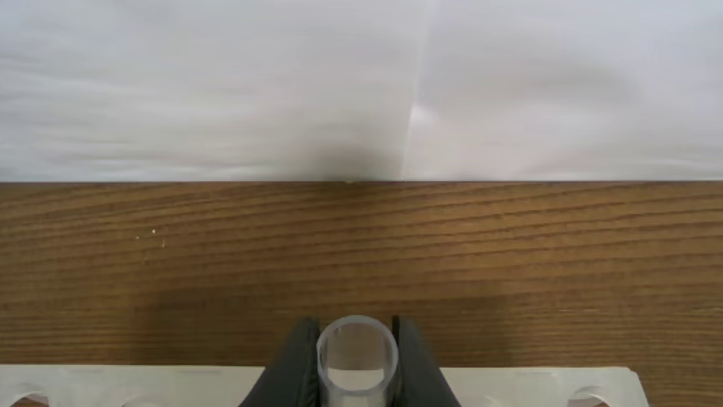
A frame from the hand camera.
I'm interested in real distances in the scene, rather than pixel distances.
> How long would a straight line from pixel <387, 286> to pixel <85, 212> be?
0.193 meters or so.
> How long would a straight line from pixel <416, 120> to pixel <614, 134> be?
0.119 meters or so.
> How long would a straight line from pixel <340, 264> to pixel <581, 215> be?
0.153 meters or so.
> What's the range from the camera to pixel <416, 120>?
It's about 0.242 meters away.
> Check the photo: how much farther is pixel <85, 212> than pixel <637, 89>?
About 0.037 meters.
